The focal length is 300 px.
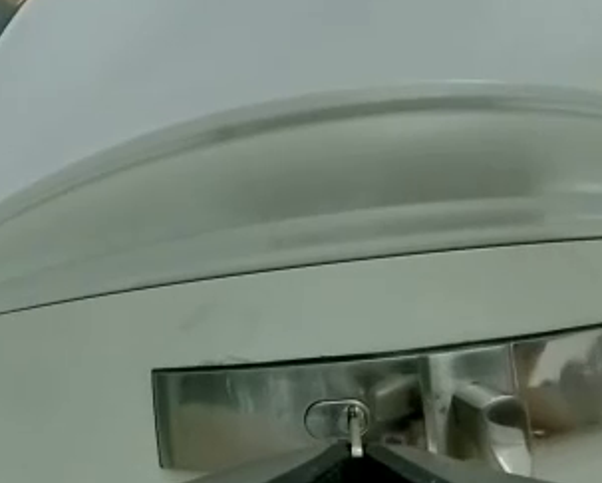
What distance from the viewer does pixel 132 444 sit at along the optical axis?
187 millimetres

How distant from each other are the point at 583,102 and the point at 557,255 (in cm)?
12.2

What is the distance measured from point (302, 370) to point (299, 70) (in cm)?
21.2

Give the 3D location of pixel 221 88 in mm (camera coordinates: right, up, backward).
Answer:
(-64, 121, -235)

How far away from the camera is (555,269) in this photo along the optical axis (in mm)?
153

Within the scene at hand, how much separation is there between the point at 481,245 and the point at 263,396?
16.7cm

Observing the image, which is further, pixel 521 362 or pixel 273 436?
pixel 273 436

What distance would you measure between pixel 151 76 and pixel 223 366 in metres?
0.274

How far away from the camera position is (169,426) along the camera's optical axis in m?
0.182

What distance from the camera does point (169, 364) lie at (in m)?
0.197

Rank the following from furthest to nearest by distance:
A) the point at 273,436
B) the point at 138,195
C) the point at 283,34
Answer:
the point at 283,34 → the point at 138,195 → the point at 273,436

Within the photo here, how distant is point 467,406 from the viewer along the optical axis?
0.368 ft

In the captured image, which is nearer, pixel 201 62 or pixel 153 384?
pixel 153 384

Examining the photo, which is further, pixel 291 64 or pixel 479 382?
pixel 291 64

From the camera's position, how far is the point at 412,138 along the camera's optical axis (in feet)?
0.600

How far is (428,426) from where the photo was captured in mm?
137

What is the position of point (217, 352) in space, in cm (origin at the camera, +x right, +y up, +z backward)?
(-5.7, -7.1, -19.0)

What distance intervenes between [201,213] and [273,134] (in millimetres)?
72

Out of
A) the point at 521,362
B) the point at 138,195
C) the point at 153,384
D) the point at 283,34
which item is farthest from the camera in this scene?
the point at 283,34

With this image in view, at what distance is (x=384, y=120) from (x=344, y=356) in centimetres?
15.0

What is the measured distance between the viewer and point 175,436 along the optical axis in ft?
0.584

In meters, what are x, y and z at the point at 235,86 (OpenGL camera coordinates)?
(-0.052, 0.120, -0.231)

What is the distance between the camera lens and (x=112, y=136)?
249mm
